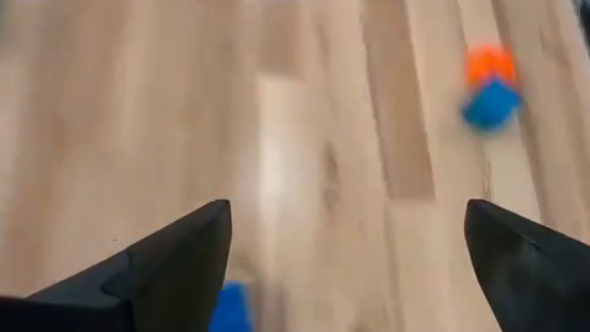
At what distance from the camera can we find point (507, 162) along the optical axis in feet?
1.000

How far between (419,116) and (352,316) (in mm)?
155

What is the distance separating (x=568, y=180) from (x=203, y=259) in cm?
32.5

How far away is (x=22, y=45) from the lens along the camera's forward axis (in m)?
0.281

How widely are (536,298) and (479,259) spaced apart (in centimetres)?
2.0

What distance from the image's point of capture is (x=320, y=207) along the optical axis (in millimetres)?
277

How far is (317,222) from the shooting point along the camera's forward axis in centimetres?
27.4

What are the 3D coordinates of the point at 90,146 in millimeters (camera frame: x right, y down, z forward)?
(-134, -13, 269)

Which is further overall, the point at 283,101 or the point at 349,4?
the point at 349,4

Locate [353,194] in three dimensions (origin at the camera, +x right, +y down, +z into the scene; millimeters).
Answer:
(42, 20, 283)

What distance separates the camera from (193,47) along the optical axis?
297 millimetres

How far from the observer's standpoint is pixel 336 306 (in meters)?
0.262

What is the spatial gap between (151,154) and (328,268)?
141 millimetres

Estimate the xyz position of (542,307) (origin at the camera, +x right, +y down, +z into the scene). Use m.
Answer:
(0.047, 0.027, 0.074)

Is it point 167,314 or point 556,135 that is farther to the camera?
point 556,135

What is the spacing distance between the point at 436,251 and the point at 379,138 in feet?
0.295

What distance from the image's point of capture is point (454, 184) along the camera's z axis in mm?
294

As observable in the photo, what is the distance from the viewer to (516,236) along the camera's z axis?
0.267ft

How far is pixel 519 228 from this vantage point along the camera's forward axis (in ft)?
0.276

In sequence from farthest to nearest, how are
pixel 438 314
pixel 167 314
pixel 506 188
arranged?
pixel 506 188 → pixel 438 314 → pixel 167 314

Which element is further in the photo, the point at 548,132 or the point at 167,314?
the point at 548,132

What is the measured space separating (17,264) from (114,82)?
12.8cm

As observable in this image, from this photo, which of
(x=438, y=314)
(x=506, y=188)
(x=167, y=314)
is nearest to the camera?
(x=167, y=314)
